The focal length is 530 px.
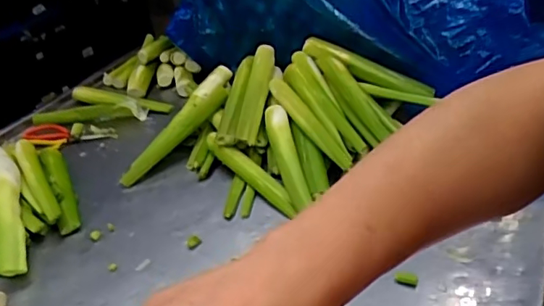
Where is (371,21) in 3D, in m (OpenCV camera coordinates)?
(0.189, -0.249, 0.997)

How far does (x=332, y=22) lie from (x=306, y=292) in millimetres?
844

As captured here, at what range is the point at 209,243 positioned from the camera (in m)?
0.797

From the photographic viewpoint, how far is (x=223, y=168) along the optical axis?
0.935 m

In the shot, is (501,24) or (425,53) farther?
(425,53)

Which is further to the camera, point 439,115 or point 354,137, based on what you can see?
point 354,137

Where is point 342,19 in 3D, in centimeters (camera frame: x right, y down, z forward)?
(13.5, -25.5, 100.5)

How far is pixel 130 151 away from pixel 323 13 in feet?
1.548

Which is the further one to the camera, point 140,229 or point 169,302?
point 140,229

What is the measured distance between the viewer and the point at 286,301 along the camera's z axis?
265 mm

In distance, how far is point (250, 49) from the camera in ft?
3.713

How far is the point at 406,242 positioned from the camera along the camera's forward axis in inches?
11.32

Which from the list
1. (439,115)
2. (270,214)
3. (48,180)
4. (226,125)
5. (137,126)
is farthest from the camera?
(137,126)

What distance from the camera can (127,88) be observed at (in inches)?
48.57

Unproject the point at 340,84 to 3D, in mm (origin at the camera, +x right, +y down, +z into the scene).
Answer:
(124, -123, 949)

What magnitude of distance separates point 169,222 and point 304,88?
0.327m

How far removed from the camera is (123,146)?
1059 millimetres

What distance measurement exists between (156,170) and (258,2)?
1.340 feet

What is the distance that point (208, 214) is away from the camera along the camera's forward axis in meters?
0.845

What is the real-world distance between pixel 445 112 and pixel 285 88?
0.629 meters

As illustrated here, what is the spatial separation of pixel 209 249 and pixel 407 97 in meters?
0.438

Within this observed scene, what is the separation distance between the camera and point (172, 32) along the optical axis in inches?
45.44

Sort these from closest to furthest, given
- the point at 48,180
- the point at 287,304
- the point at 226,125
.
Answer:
1. the point at 287,304
2. the point at 48,180
3. the point at 226,125
